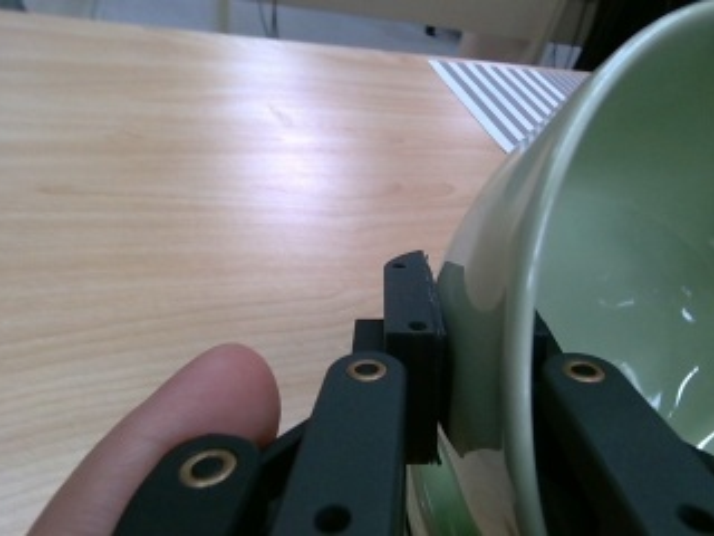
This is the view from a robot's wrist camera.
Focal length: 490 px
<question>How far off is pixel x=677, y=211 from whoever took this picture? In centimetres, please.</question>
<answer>Close to 14 cm.</answer>
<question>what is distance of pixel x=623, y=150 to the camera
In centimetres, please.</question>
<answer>The camera is 13 cm from pixel x=623, y=150.</answer>
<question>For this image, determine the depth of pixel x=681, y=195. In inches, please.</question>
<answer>Close to 5 in.</answer>
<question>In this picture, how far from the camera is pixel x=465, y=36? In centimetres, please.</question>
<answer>It's about 224 cm away.</answer>
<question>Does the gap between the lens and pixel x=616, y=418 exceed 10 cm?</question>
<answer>No.</answer>
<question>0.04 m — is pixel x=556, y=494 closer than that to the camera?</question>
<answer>No.</answer>
